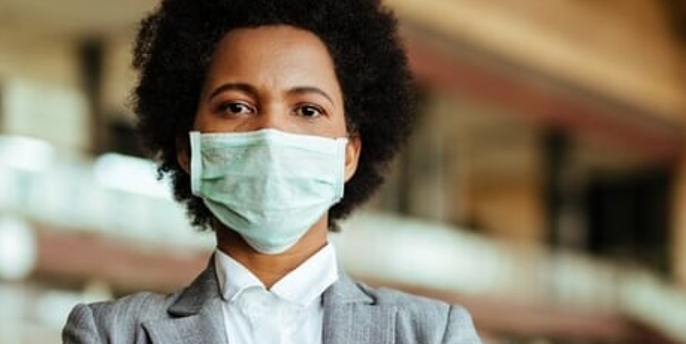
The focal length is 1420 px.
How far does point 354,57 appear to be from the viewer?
242 cm

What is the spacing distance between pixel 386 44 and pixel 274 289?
540mm

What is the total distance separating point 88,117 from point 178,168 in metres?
19.8

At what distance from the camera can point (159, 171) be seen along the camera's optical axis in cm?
257

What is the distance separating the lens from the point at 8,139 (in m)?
15.8

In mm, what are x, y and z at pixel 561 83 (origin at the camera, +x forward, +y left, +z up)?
(24750, -3831, 1566)

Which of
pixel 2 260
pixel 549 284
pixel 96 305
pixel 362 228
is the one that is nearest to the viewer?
pixel 96 305

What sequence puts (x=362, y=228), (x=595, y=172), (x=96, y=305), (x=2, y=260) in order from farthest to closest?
(x=595, y=172), (x=362, y=228), (x=2, y=260), (x=96, y=305)

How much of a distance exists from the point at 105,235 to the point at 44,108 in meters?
6.50

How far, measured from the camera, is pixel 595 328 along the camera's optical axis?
25.3 metres

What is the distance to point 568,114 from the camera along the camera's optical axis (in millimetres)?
25005

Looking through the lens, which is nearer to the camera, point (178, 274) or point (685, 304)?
point (178, 274)

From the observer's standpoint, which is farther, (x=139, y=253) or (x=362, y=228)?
(x=362, y=228)

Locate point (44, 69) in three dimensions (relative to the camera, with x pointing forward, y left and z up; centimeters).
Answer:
(2224, 460, 157)

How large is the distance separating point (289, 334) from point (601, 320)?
24.0 m

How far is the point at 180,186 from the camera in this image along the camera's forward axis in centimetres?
251

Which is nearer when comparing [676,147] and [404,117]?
[404,117]

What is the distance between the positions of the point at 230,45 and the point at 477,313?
66.2ft

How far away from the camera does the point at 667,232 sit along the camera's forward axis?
29.3m

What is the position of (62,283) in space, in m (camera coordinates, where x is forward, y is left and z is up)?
(18.20, 3.56, -1.42)

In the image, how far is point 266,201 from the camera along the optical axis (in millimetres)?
2207

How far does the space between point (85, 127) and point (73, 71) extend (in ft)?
2.94

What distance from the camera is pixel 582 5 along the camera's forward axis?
2557cm
